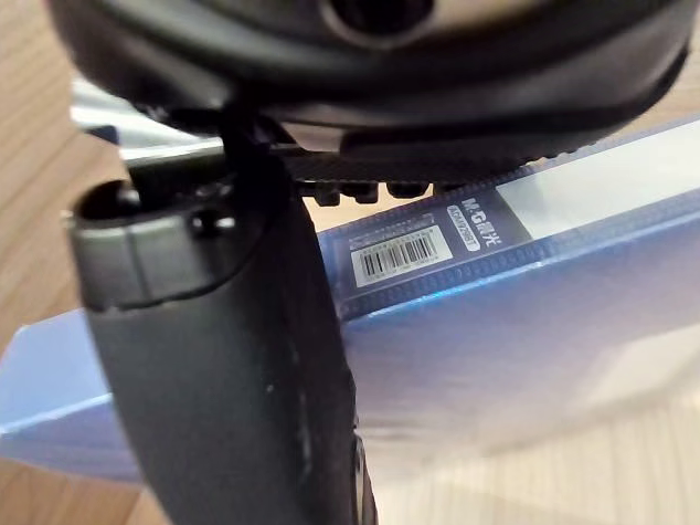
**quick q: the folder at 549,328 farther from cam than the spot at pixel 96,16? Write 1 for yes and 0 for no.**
1

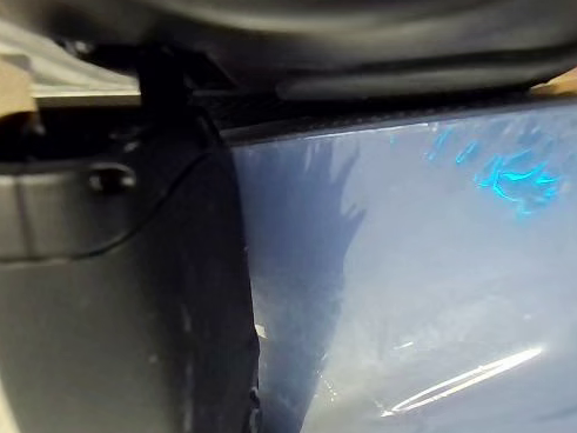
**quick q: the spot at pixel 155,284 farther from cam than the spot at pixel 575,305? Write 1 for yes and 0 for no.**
0

